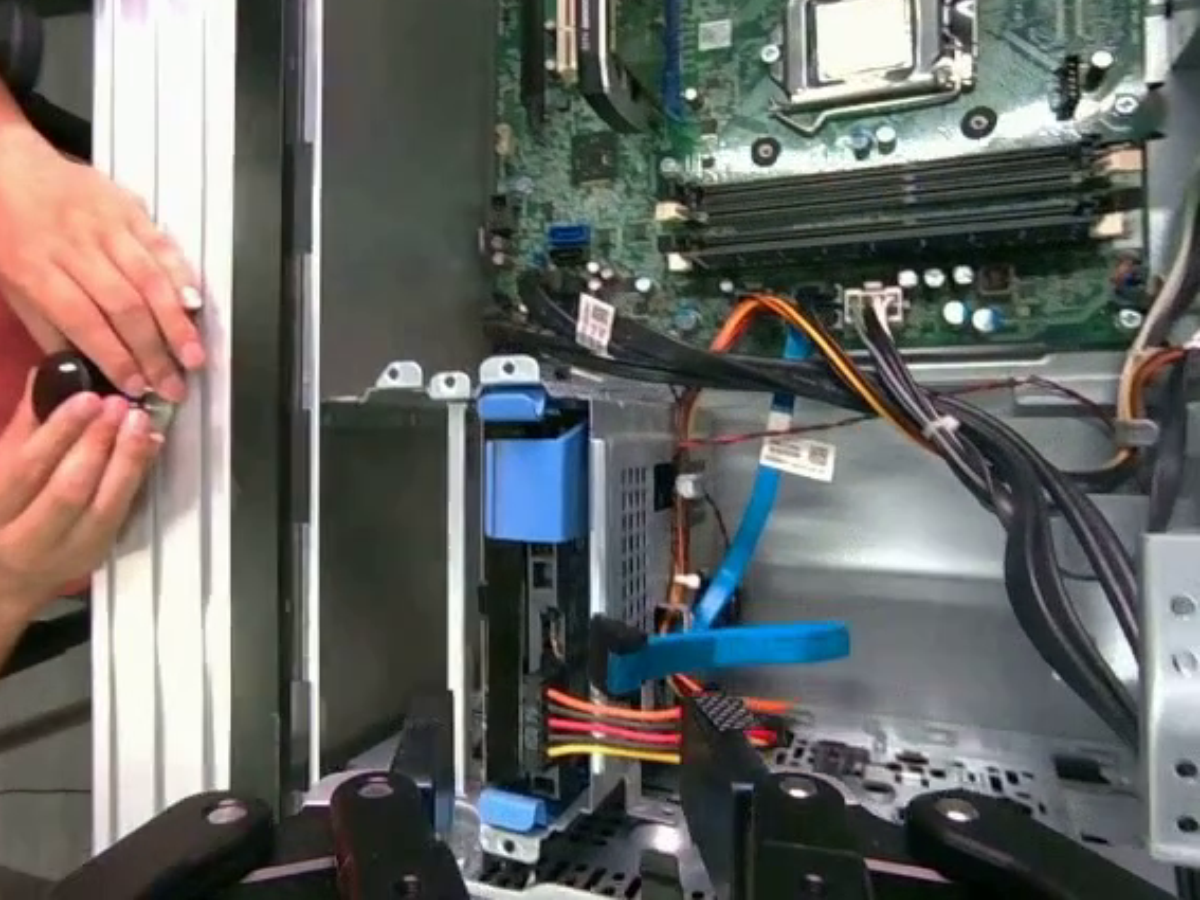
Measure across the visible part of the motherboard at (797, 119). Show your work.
Actual size ≈ 25.0 cm
Opposite edges: (498, 119), (1154, 119)
Apparent size = 1154 - 498 = 656 px
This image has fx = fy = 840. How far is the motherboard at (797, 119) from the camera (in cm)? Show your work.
Depth = focal length × actual size / apparent size = 840 × 25.0 / 656 = 32.0 cm
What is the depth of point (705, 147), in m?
0.345
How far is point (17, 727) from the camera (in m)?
1.281
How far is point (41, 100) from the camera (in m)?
0.756
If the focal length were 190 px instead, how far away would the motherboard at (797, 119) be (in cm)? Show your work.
Depth = focal length × actual size / apparent size = 190 × 25.0 / 656 = 7.2 cm
